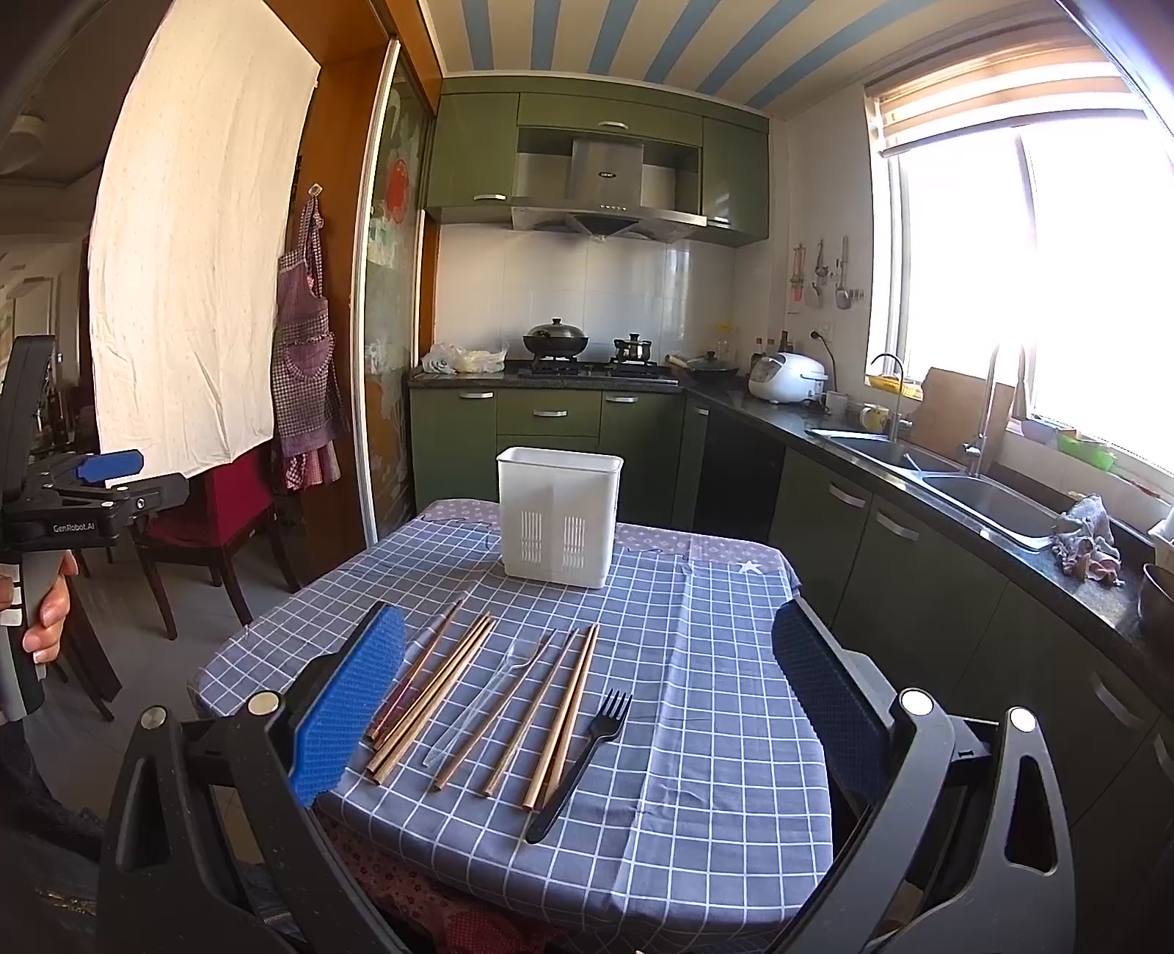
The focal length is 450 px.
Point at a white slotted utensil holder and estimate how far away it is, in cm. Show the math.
Location: (560, 518)
Endpoints: (547, 582), (560, 451)
Size in pixels = √((560 - 547)² + (582 - 451)²) = 132 px
True size ≈ 16.3 cm
Distance = focal length × true size / size in pixels = 450 × 16.3 / 132 = 55.6 cm
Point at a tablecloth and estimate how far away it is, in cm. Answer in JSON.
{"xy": [720, 705], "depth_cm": 36.3}
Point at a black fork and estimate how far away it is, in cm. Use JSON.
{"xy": [584, 756], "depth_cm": 30.6}
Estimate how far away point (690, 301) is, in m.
2.39
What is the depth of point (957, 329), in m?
1.08
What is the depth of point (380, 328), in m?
1.52
